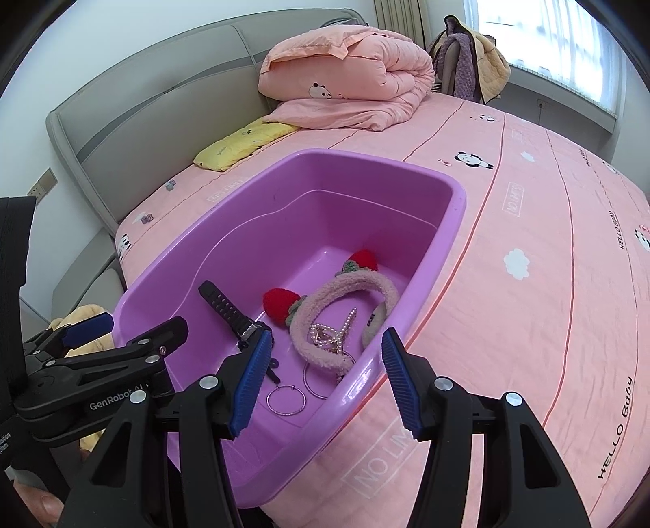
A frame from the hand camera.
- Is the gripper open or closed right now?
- The gripper is open, with its blue-tipped jaws spread apart.
- Let me check the distance from the purple tub at pixel (345, 219) to the black watch at pixel (226, 307).
- 22.2 centimetres
- So how far away from us is the fluffy pink headband at pixel (345, 284) in this picture?
- 36.3 centimetres
- Is the pearl hair clip at pixel (329, 335) less than 50 centimetres from the camera?
- Yep
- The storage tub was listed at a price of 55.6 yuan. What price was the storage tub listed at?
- 55.6 yuan
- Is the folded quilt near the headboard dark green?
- No, it's pink.
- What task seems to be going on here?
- The gripper seems to be picking up or sorting small accessories in a tub on a bed.
